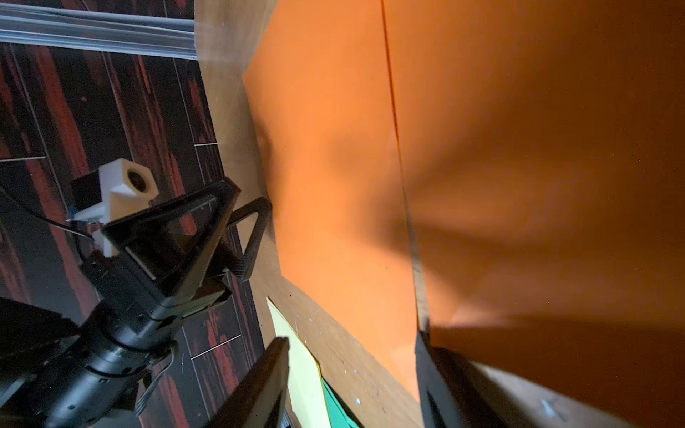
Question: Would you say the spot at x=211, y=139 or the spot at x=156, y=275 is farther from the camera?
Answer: spot at x=211, y=139

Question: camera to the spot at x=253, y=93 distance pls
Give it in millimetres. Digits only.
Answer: 212

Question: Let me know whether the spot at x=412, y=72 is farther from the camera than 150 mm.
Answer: no

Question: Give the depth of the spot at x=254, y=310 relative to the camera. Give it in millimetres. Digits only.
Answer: 663

